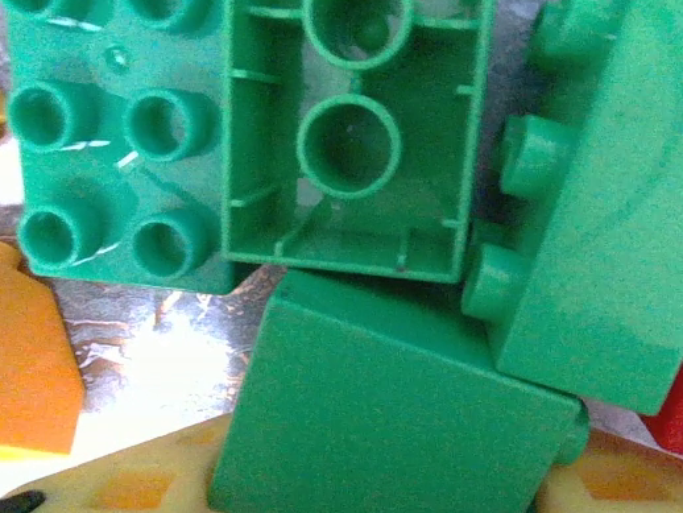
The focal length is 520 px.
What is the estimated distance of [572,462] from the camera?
6.6 centimetres

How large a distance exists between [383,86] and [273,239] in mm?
26

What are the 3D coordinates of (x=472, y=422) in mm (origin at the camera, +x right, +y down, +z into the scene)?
(15, 20, 60)

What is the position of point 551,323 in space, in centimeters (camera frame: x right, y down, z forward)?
(2.3, 0.7, 5.6)

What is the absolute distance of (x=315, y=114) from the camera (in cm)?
6.1

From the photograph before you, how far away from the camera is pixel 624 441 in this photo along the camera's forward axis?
74mm

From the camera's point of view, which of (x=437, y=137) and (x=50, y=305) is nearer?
(x=437, y=137)

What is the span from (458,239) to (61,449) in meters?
0.08

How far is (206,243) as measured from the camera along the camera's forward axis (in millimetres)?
72

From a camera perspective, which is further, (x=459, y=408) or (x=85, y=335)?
(x=85, y=335)

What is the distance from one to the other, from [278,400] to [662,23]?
0.190ft

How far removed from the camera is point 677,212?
5.1cm

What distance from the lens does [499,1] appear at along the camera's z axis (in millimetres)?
76

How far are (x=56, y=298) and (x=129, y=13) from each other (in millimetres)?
61

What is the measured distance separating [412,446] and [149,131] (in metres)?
0.05

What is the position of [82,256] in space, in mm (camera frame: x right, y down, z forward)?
(-36, 0, 73)

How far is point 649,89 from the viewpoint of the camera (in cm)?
4.8

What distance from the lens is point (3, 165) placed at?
9.7 cm

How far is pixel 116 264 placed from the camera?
0.08 meters

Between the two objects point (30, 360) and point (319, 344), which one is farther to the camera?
point (30, 360)

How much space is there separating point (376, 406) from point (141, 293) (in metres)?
0.06
